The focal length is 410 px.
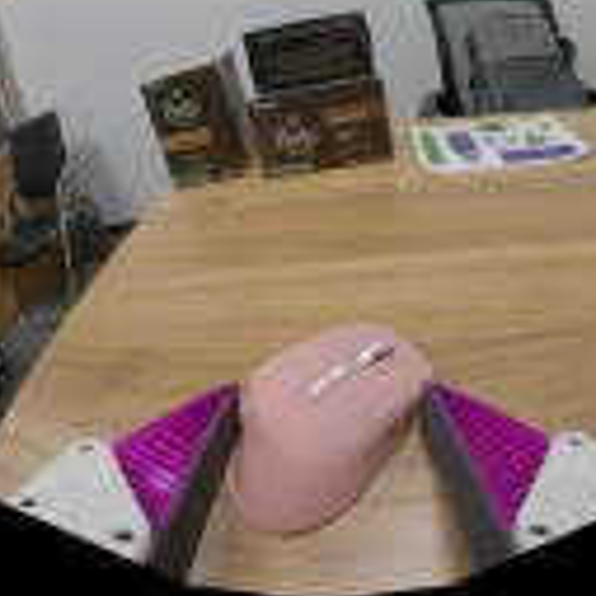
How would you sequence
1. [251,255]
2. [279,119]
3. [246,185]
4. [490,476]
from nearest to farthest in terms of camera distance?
[490,476], [251,255], [279,119], [246,185]

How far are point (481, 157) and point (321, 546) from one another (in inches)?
15.63

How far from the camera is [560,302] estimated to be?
228 millimetres

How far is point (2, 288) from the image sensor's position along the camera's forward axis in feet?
5.39

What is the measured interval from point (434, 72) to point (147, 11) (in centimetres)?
126.5

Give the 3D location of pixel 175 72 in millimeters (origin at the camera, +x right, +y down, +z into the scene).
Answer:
(-144, -249, 402)

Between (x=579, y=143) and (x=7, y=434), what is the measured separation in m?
0.64

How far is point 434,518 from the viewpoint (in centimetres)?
16.0

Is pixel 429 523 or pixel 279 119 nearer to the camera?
pixel 429 523

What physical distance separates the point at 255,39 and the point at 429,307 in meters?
0.33

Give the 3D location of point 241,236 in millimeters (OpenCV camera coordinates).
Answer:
(-54, -57, 385)

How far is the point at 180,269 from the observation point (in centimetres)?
36.6

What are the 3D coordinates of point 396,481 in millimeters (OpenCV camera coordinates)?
(46, 91, 182)

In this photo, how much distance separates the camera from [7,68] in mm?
1538

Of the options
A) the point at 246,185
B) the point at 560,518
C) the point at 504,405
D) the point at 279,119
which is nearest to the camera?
the point at 560,518

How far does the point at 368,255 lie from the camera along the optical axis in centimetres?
31.7

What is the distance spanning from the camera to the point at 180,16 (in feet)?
4.51

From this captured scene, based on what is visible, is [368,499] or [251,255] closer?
[368,499]

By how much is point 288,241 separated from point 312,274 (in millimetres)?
56

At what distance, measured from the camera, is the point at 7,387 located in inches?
55.30

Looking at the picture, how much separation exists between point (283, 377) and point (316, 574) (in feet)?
0.33

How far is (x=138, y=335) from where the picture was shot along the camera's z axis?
1.013 ft
